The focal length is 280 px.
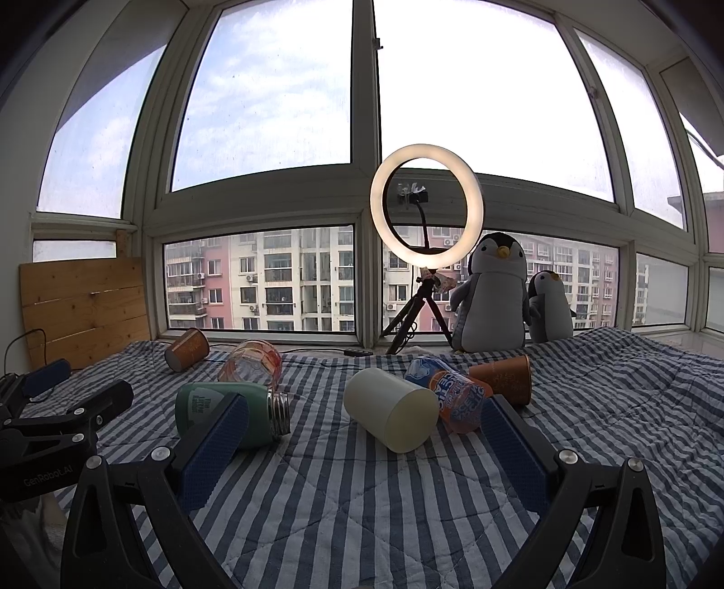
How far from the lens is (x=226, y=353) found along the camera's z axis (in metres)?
0.565

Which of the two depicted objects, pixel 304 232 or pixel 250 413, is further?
pixel 304 232

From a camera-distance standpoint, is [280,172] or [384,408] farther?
[280,172]

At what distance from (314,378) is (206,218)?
534 mm

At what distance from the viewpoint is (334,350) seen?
662 mm

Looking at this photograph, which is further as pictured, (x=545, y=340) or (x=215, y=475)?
(x=545, y=340)

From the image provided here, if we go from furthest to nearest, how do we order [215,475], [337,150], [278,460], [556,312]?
1. [337,150]
2. [556,312]
3. [278,460]
4. [215,475]

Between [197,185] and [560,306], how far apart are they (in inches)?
40.14

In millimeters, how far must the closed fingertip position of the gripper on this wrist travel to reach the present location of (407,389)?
141

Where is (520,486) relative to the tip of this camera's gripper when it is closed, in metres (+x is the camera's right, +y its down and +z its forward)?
(0.049, 0.019, -0.062)

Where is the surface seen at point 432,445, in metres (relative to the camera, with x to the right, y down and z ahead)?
(0.075, 0.141, 0.272)

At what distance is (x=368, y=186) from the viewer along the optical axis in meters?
0.607

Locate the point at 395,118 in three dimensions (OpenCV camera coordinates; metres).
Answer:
(0.087, -0.526, 0.611)

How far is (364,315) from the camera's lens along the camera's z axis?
670 millimetres

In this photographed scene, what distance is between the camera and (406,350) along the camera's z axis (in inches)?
25.24

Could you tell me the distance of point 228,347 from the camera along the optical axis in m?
0.654

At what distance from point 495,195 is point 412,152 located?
0.273 metres

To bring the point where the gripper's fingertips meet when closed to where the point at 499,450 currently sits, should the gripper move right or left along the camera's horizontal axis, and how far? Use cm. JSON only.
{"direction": "right", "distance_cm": 4.9}

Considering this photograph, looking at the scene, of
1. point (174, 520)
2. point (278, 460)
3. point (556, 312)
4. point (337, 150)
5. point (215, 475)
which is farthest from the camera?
point (337, 150)

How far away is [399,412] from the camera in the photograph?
251 mm

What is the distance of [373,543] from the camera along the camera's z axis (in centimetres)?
14.9

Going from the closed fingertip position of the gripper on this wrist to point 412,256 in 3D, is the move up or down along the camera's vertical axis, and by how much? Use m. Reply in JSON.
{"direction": "up", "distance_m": 0.156}

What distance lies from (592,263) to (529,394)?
68.8 centimetres

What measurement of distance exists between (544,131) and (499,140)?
0.629ft

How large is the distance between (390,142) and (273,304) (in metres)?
0.538

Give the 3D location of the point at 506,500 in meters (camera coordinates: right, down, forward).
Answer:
(0.120, 0.156, 0.173)

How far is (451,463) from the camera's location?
236mm
